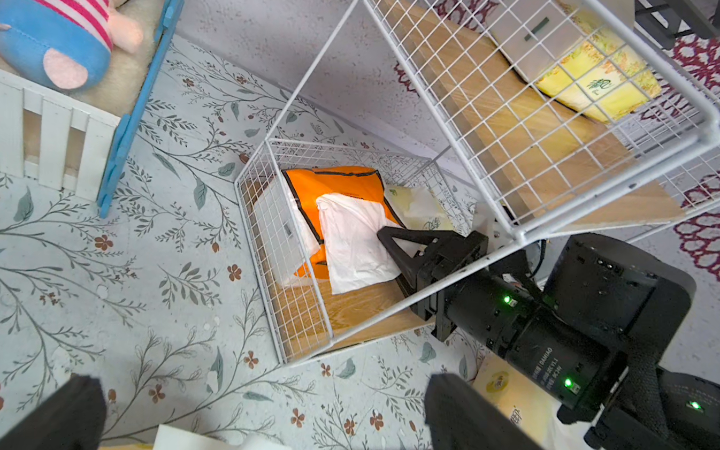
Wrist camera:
Relative to the spot at pixel column 52, row 441, how far back does the spot at pixel column 142, row 211 sit? A rough figure will do. Write numbers in words.
=> ten inches
Can you estimate how far the bright orange tissue pack at column 335, row 187 is from the spot at pixel column 329, row 28? A rough figure will do. Write numbers in words.
=> eleven inches
the bright orange tissue pack at column 335, row 187 further than 8 inches from cam
Yes or no?
=> yes
